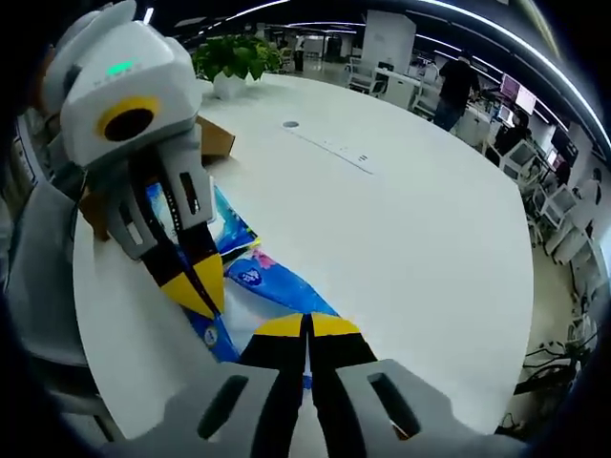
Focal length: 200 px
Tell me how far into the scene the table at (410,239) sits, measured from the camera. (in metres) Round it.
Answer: 0.26
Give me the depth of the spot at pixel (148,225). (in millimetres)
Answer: 91
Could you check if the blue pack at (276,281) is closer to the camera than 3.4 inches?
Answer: Nope.
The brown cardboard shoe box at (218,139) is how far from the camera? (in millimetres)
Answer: 298
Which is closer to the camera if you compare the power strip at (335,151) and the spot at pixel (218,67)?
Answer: power strip at (335,151)
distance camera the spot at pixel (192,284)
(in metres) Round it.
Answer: 0.11
